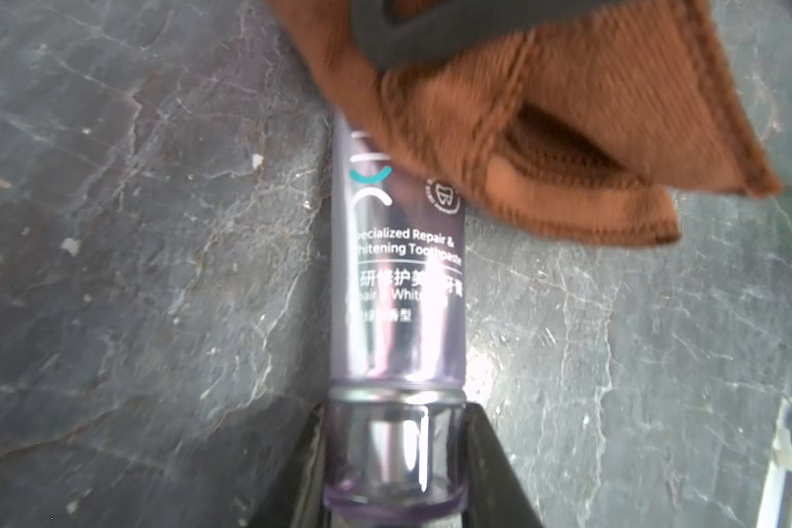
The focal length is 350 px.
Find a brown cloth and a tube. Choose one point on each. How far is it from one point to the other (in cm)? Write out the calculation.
Brown cloth: at (588, 111), depth ≈ 8.4 cm
Tube: at (396, 479), depth ≈ 7.4 cm
Difference in the image plane ≈ 9.0 cm
Depth difference = 8.4 − 7.4 = 1.0 cm
Distance = √(difference in the image plane² + depth difference²) = √(9.0² + 1.0²) = 9.1 cm
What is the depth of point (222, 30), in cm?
12.0
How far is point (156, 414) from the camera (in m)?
0.090
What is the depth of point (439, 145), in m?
0.090
